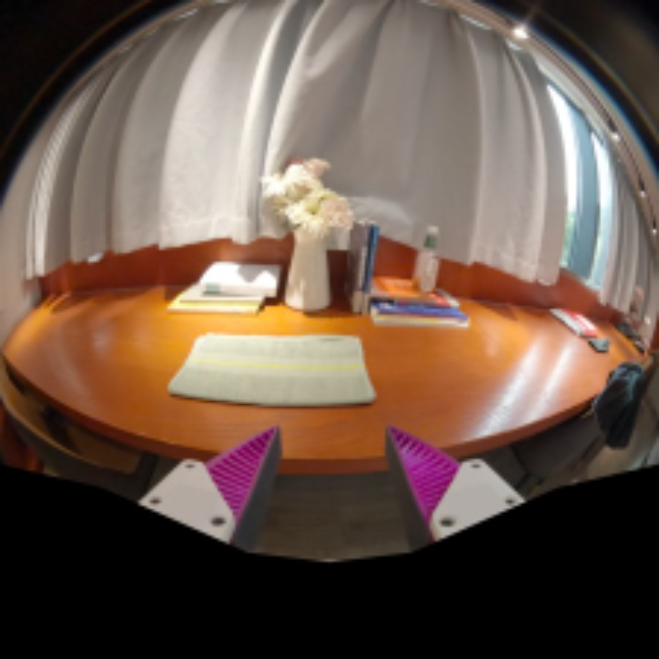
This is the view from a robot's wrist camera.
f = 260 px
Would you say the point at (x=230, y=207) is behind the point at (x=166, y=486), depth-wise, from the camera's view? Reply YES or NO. YES.
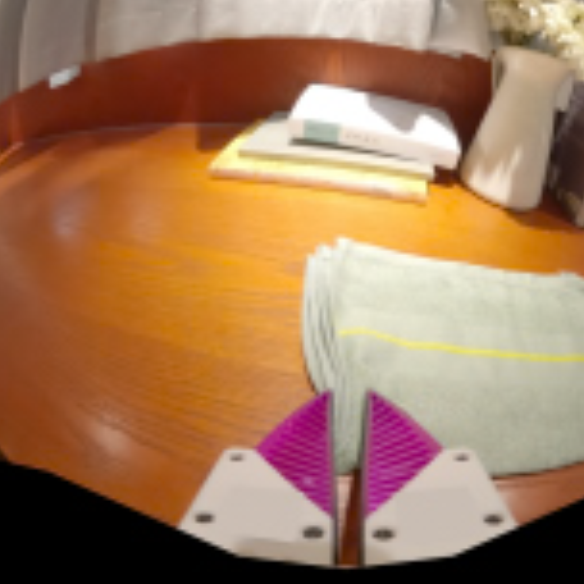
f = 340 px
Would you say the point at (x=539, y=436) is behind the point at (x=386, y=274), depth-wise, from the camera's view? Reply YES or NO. NO.
